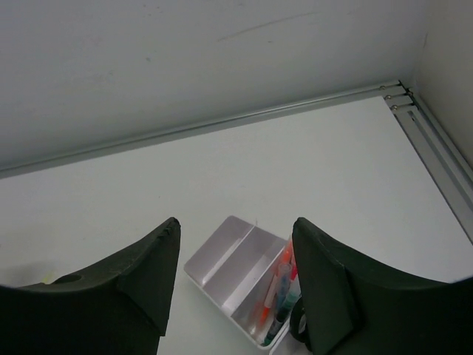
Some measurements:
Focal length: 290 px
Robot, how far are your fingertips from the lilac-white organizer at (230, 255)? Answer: About 18.8 centimeters.
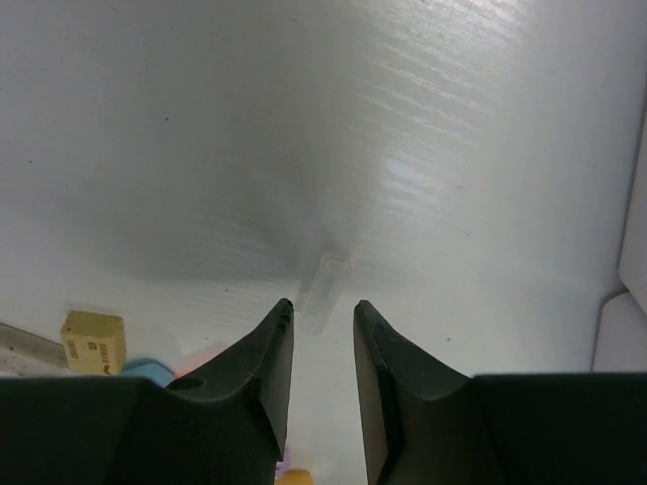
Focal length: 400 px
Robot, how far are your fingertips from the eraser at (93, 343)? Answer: About 10.1 centimeters.
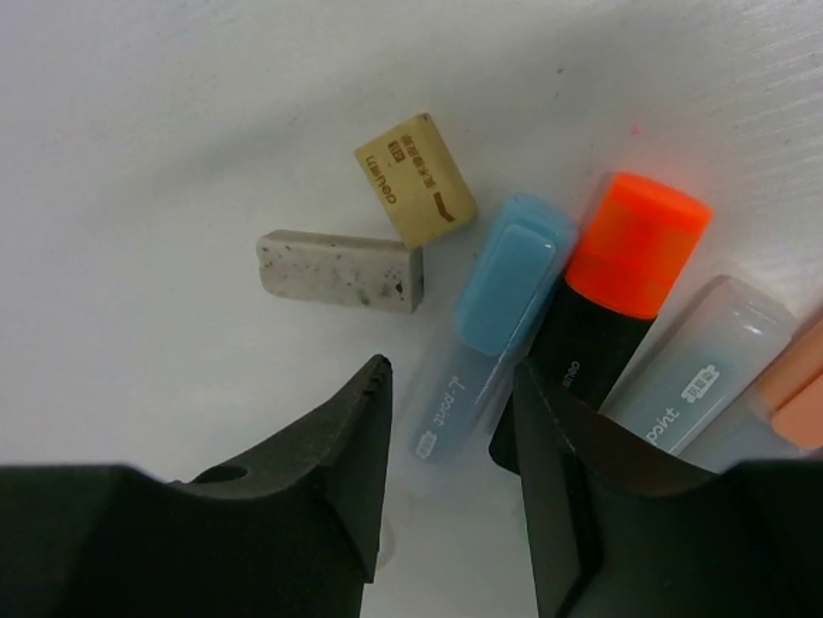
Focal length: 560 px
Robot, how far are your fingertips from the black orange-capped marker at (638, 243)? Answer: About 5.8 centimeters.
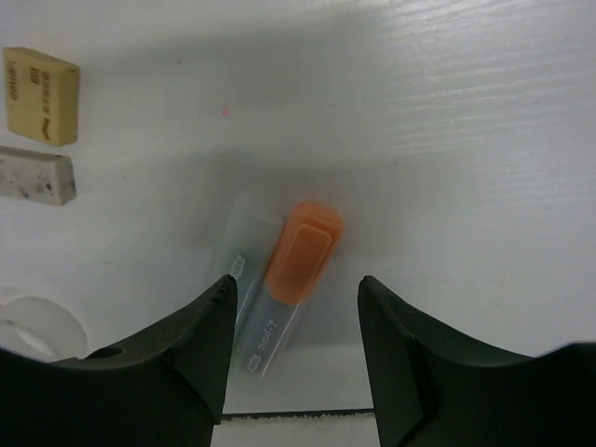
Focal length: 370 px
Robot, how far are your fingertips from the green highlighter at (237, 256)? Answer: About 3.2 centimeters.
